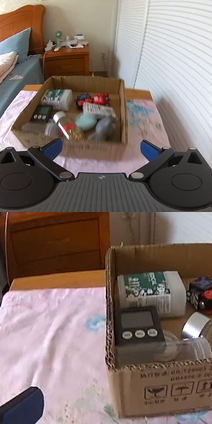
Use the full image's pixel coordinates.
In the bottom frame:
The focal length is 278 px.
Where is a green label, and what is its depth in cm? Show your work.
Location: (151, 292)
Endpoints: (125, 286), (165, 283)
Apparent span = √((165 - 125)² + (286 - 283)²) = 40 px
True span ≈ 5.1 cm
Distance from the camera = focal length × true span / apparent span = 278 × 5.1 / 40 = 35.4 cm
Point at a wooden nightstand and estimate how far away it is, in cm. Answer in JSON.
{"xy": [58, 234], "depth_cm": 107.0}
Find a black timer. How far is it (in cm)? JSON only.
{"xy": [136, 329], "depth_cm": 30.3}
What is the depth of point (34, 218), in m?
0.991
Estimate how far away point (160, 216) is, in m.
1.395
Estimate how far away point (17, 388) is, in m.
0.290
